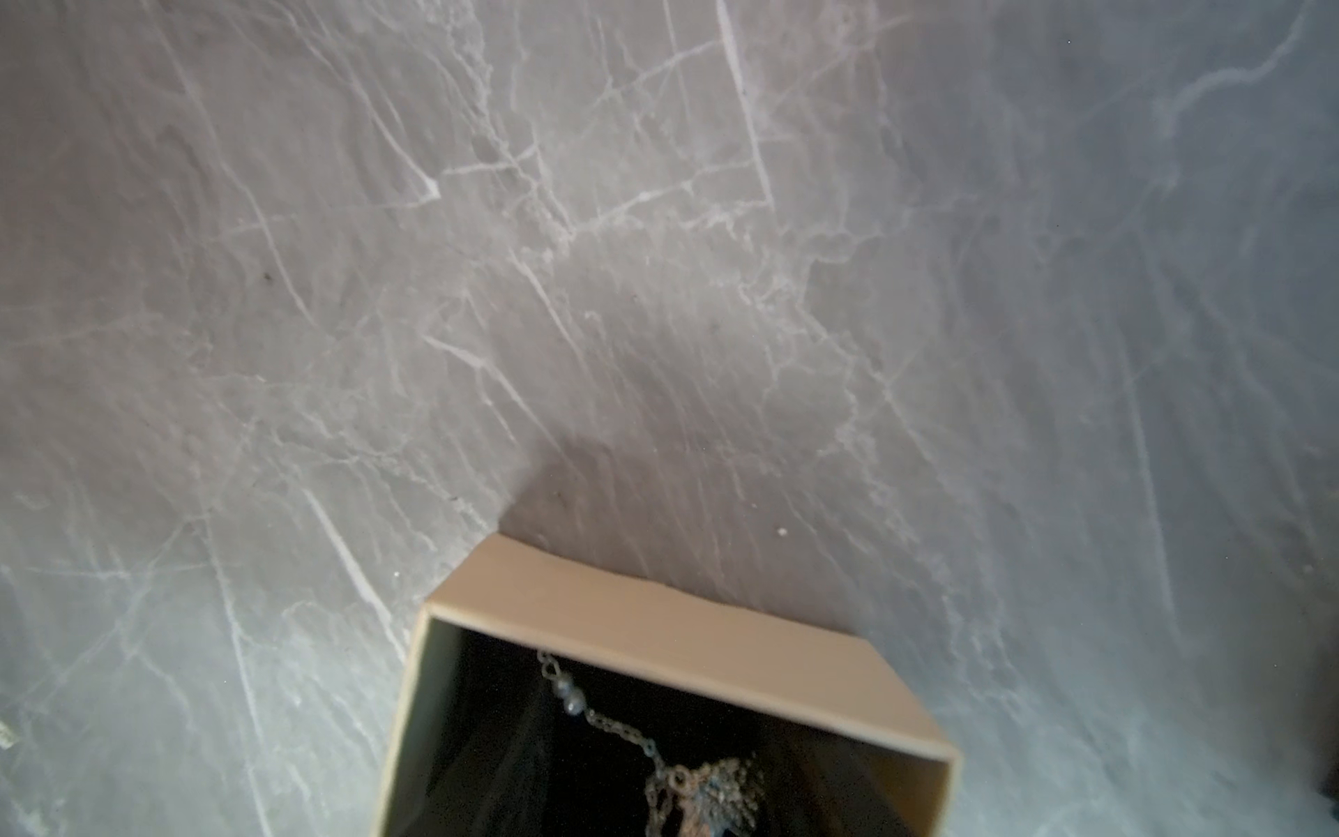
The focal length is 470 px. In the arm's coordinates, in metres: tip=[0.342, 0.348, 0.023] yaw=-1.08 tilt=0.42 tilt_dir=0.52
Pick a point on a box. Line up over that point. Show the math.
Box: pixel (806, 675)
Going straight down, the gripper lands at: (658, 650)
Error right in the picture: about 0.026 m
Error up in the picture: about 0.009 m, ignoring height (the point only appears below the landing spot because of the viewpoint)
Picture right, in the arm's axes = (cos(yaw), sin(yaw)) = (cos(-1.08), sin(-1.08)) = (0.471, -0.882)
Picture up, in the arm's axes = (-sin(yaw), cos(yaw)) = (0.882, 0.471)
Move = error right * picture right + error up * picture up = 0.026 * (0.471, -0.882) + 0.009 * (0.882, 0.471) = (0.020, -0.019) m
New position = tip + move = (0.342, 0.348) + (0.020, -0.019) = (0.362, 0.329) m
Length of the move = sqrt(0.020^2 + (-0.019)^2) = 0.028 m
Lined up before moving (within 0.02 m)? 0.028 >= 0.02, so no
